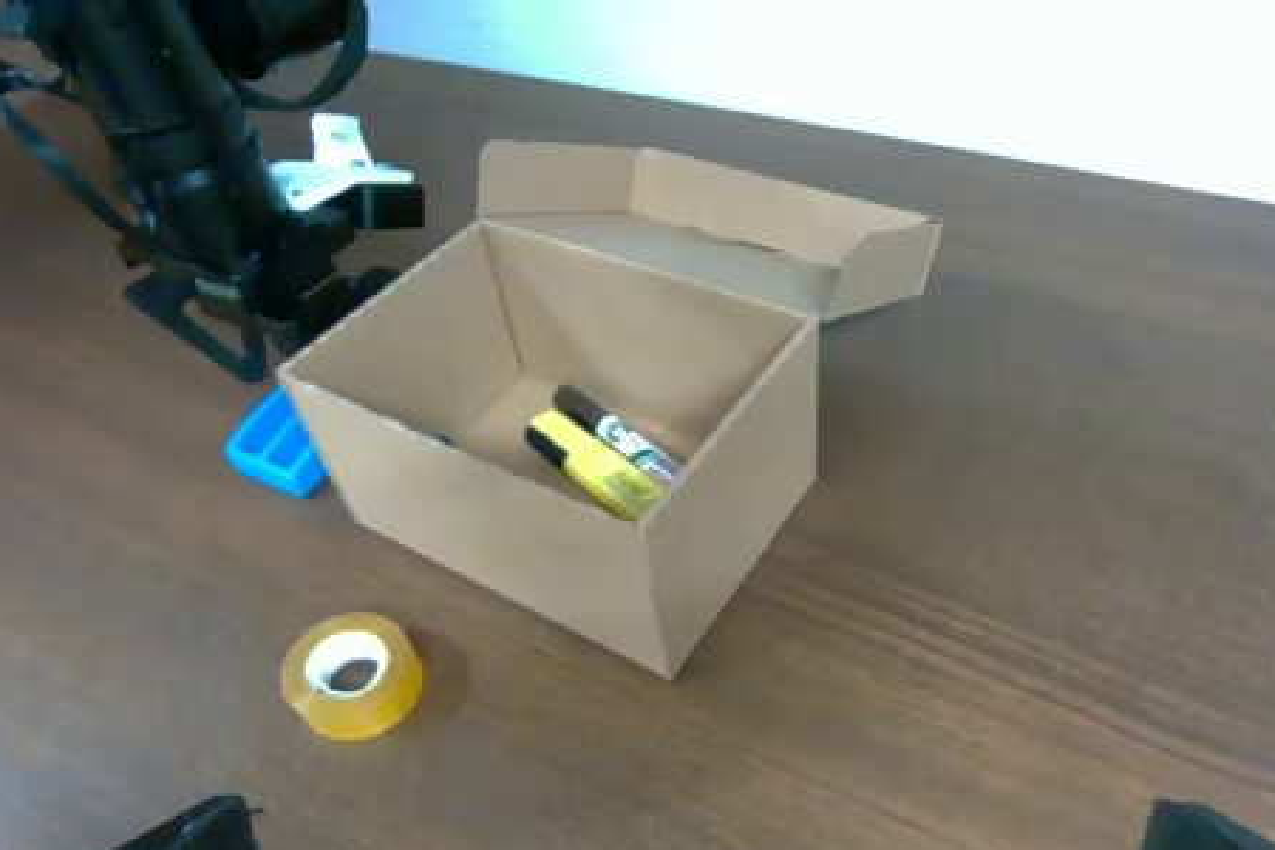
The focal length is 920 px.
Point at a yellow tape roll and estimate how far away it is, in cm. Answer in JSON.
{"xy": [361, 636], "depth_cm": 40.6}
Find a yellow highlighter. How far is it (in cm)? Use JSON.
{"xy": [593, 466], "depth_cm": 46.3}
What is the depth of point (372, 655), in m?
0.408
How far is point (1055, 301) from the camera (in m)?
0.545
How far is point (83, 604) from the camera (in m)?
0.451
